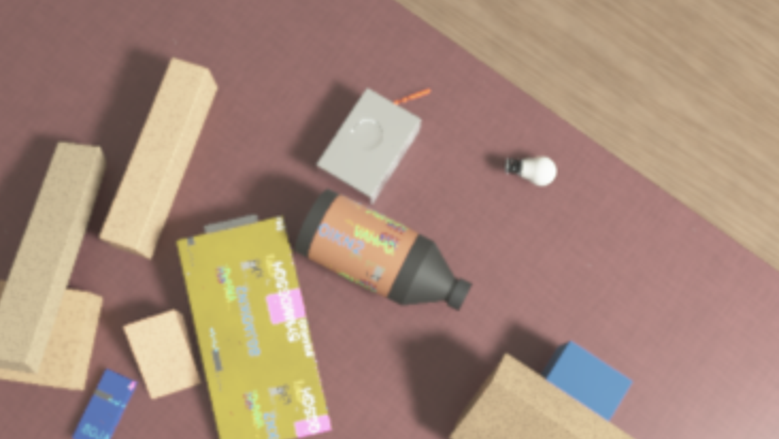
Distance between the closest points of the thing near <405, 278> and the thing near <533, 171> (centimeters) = 11 centimeters
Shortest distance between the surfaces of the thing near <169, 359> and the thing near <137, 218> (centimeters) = 6 centimeters
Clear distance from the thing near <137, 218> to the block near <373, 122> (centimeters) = 13 centimeters
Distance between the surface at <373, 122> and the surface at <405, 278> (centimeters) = 17 centimeters
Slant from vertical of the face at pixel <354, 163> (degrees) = 90°
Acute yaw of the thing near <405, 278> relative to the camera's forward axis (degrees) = 66°
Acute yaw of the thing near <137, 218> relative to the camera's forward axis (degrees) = 15°
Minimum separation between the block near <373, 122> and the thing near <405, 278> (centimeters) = 1 centimeter
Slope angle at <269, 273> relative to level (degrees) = 10°
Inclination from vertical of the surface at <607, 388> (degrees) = 90°
